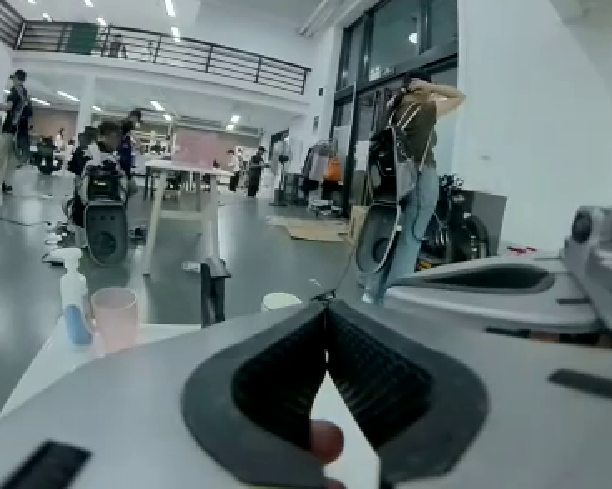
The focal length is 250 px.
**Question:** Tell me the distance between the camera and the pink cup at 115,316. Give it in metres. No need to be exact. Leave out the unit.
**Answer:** 0.4

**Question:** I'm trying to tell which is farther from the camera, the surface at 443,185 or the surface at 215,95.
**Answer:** surface at 215,95

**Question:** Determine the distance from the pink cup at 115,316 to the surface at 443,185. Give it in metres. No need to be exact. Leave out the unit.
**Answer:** 1.7

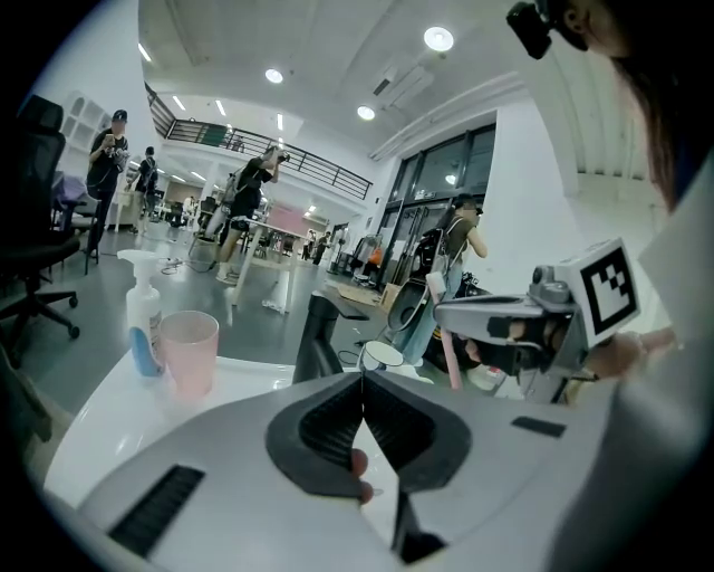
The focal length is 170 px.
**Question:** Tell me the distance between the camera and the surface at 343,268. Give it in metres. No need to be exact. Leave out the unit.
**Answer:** 5.6

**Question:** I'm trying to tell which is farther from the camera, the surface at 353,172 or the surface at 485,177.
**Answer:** surface at 353,172

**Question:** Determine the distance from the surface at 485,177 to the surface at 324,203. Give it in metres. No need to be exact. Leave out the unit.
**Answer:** 5.1

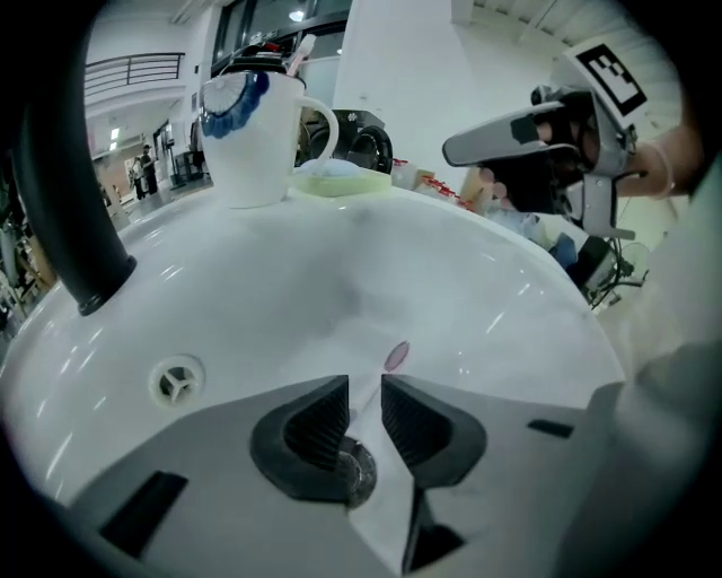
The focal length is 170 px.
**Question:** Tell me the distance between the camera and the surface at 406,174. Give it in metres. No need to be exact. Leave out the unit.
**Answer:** 1.4

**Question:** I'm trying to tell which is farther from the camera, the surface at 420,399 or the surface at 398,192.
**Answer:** surface at 398,192

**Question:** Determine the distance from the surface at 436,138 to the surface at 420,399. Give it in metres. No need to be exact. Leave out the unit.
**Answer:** 2.3

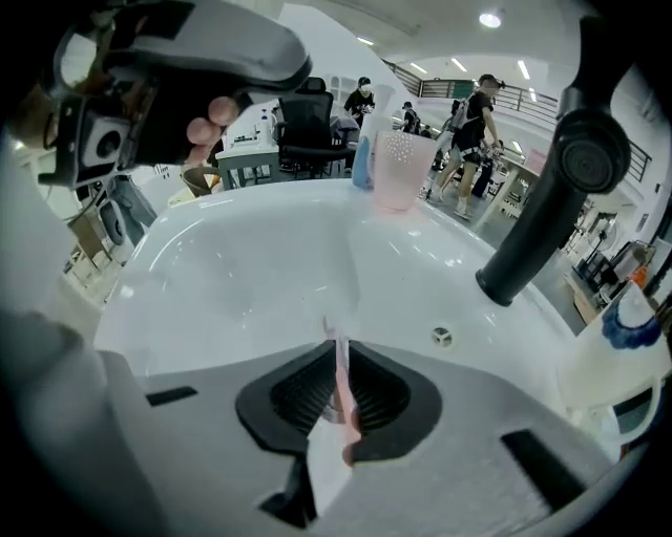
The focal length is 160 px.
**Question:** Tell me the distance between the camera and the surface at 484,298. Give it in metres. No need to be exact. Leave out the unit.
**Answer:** 0.1

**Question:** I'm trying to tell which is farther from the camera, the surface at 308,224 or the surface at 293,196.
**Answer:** surface at 293,196

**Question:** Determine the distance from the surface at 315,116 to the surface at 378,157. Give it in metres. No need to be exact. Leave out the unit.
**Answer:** 1.6

